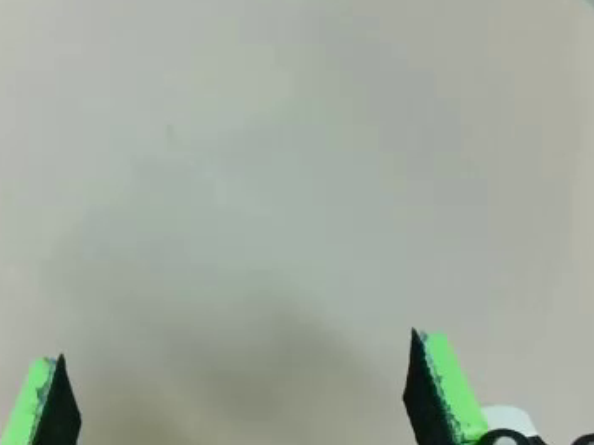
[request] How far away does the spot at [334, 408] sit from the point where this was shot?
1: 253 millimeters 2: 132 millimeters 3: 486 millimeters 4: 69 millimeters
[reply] 1
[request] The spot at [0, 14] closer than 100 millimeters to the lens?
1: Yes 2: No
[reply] 2
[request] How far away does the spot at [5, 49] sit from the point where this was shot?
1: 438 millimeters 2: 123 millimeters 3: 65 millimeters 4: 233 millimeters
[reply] 4
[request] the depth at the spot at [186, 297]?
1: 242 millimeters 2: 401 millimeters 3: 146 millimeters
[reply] 1
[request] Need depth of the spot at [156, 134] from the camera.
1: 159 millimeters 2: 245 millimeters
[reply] 2
